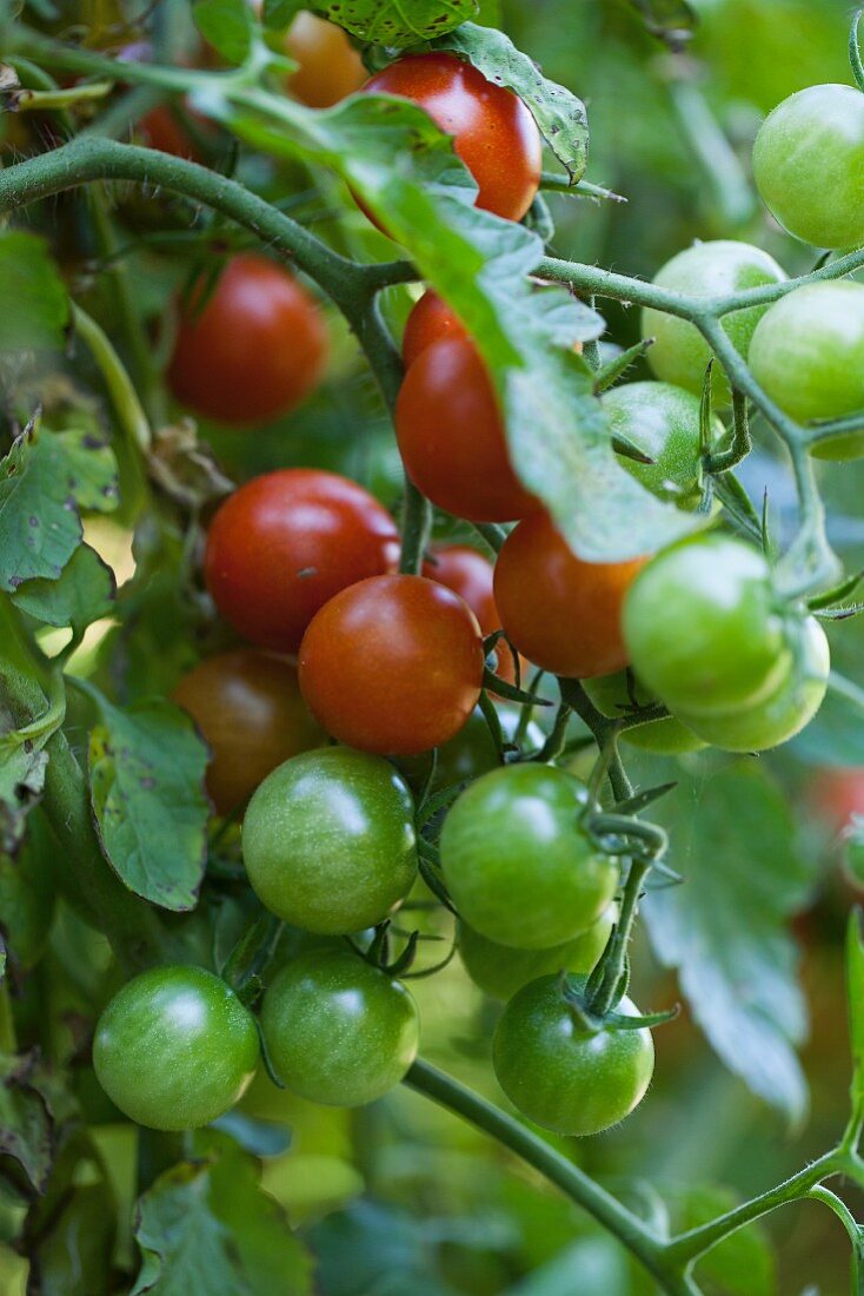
Q1. Hey, how wide's the dark red tomato seen at [293, 551]? Report lengths in meters. Format: JSON
A1. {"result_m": 0.031}

Q2. Between the green cherry tomato seen at [525, 858] and the dark red tomato seen at [293, 551], which is nearer the lens? Format: JSON
A2. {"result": "green cherry tomato"}

Q3. Jaw opening for the green cherry tomato seen at [525, 858]? Report lengths in meters. Format: JSON
A3. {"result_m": 0.024}

